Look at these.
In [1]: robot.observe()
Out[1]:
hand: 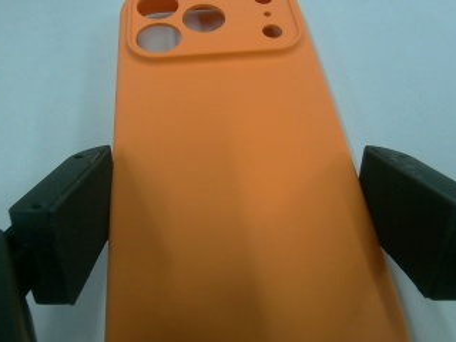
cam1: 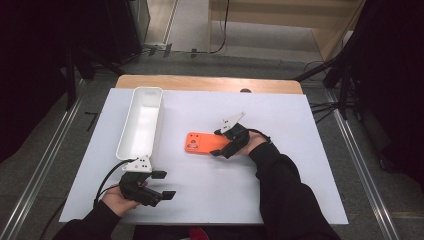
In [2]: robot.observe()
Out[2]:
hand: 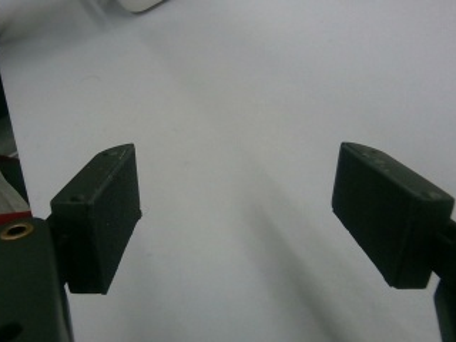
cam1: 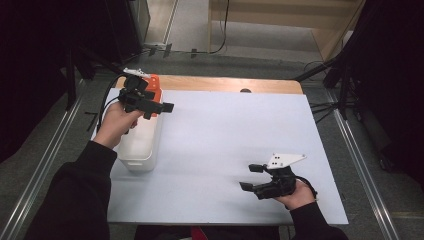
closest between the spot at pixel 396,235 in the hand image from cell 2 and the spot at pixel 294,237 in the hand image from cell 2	The spot at pixel 396,235 in the hand image from cell 2
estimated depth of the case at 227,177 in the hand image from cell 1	8.7 cm
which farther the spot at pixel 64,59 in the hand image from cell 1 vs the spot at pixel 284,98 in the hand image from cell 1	The spot at pixel 64,59 in the hand image from cell 1
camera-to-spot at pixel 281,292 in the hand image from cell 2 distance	14.5 cm
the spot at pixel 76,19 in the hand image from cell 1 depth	14.2 cm
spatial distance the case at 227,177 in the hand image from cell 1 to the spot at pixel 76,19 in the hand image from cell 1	11.6 cm
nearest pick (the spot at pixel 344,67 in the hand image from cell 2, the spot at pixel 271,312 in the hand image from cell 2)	The spot at pixel 271,312 in the hand image from cell 2
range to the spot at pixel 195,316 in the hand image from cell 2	14.5 cm
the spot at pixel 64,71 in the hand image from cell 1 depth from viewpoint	12.7 cm
